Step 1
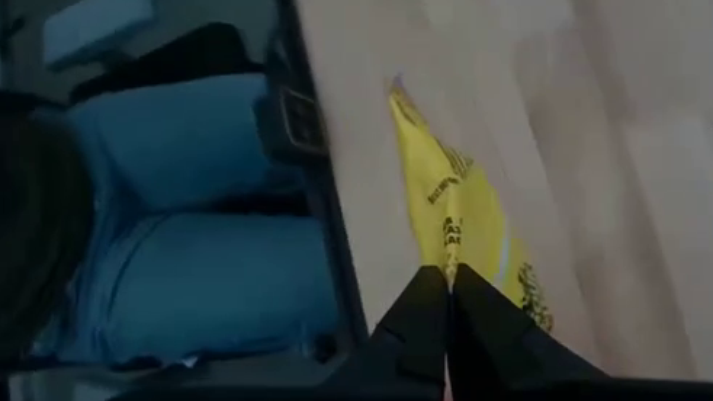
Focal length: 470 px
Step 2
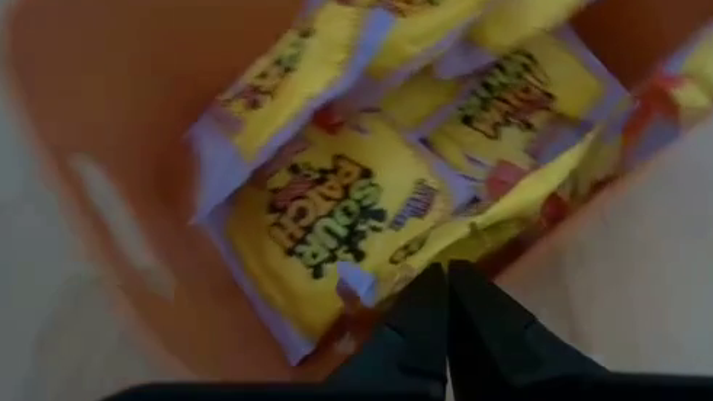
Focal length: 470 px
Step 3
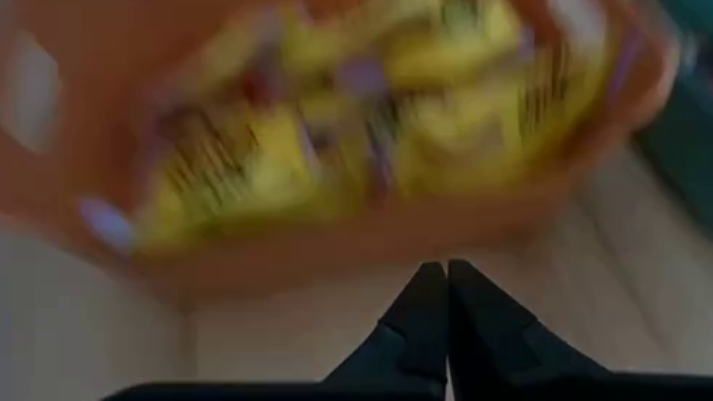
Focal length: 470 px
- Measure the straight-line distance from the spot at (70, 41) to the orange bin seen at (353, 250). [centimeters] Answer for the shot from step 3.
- 16.3 centimetres
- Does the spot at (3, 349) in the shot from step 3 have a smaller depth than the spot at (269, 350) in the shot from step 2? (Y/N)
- N
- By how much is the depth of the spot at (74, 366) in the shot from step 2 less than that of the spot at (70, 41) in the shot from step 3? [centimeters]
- 6.0 centimetres
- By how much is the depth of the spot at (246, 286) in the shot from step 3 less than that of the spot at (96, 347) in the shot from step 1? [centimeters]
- 48.2 centimetres
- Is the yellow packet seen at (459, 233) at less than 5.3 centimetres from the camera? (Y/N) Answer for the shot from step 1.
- N
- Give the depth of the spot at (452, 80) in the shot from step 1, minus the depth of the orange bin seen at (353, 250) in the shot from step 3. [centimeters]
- 14.6 centimetres
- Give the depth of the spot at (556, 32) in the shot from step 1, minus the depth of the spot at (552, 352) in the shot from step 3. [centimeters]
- 23.7 centimetres
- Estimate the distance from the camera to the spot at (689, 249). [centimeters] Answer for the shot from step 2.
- 17.1 centimetres
